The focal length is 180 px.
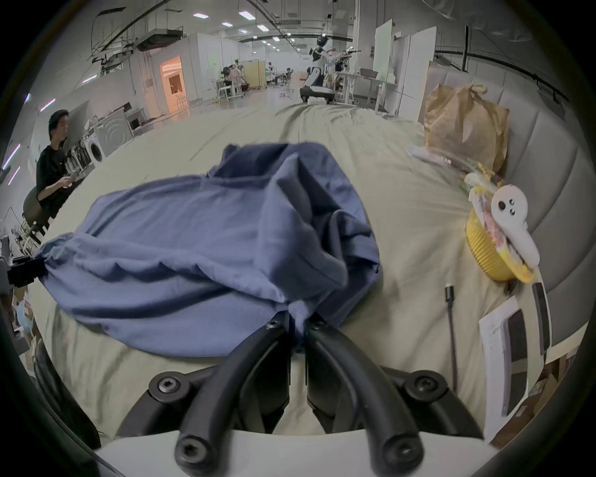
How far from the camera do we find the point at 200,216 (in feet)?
0.700

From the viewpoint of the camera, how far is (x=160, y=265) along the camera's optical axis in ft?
0.505

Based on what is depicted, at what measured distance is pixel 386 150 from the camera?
33.8 centimetres

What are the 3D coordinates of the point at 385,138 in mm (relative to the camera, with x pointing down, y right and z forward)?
(-273, 236, 390)

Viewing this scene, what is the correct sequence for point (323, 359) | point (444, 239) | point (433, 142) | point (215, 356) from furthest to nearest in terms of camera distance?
point (433, 142)
point (444, 239)
point (215, 356)
point (323, 359)

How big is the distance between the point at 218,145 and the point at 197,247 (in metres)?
0.355

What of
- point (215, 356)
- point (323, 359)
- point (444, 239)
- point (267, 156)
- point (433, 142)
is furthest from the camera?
point (433, 142)

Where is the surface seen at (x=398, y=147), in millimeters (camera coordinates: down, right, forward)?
(-226, 249, 354)

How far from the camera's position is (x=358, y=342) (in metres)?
0.132

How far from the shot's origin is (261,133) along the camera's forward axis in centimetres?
43.0

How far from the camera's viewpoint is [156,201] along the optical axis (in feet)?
0.780

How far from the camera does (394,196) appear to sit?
0.793ft

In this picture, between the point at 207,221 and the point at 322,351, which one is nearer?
the point at 322,351

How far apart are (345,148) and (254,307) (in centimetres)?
35.6

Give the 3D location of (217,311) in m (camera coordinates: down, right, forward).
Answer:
(0.066, -0.074, 0.142)

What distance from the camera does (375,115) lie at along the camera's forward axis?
55.2 cm

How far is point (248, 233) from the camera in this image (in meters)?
0.189

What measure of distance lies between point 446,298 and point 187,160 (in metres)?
0.574

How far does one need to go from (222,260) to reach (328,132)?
16.33 inches

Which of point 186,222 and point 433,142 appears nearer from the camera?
point 186,222

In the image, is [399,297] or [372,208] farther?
[372,208]

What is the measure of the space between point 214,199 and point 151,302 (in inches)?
6.25

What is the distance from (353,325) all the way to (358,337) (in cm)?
1.2
